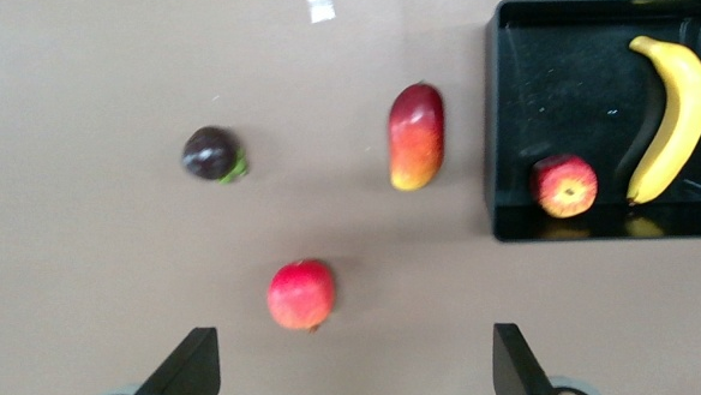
how far left or right do the fingers have to go to be in line with the apple at (564,181)
I need it in mm.
Answer:
right by 201 mm
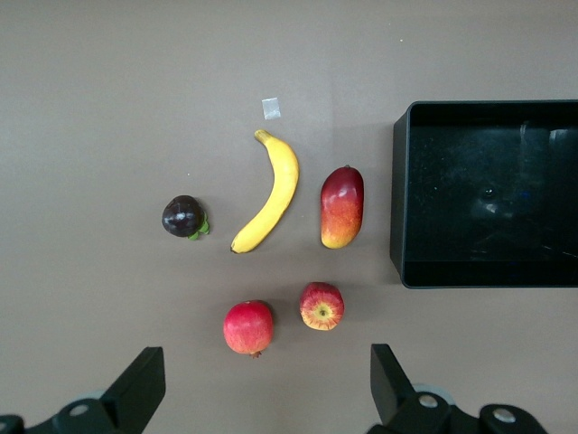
how far left or right do the fingers have to go to be in line with the apple at (321,306)
I need it in mm.
Answer:
right by 54 mm
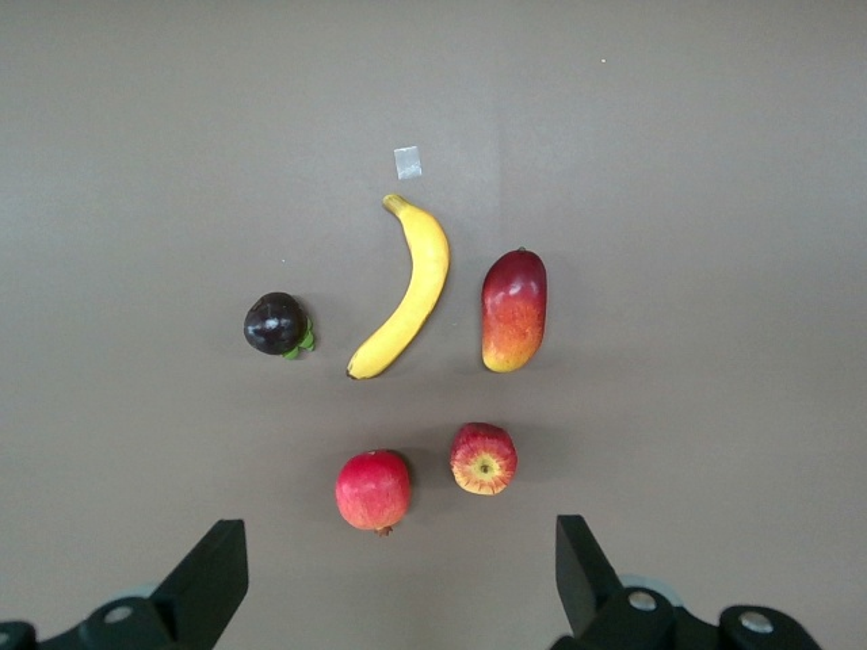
how far left or right do the fingers have to go to be in line with the yellow banana at (377,352)
I need it in mm.
Answer:
left by 50 mm
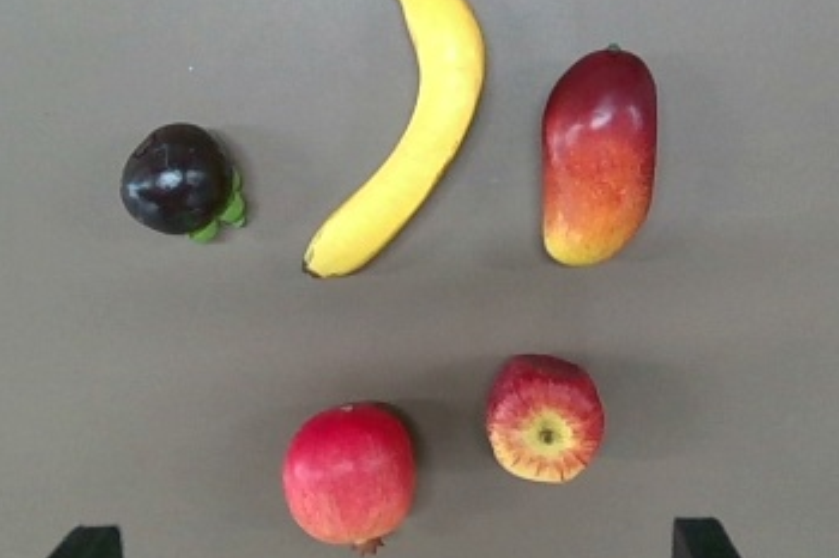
how far left or right do the fingers have to go to be in line with the yellow banana at (355,231)
I need it in mm.
Answer:
left by 50 mm
